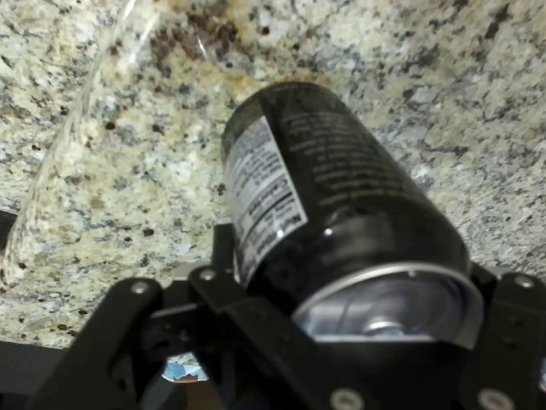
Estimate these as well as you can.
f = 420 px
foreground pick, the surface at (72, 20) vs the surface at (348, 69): surface at (348, 69)
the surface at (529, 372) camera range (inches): 3.1
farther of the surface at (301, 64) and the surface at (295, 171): surface at (301, 64)
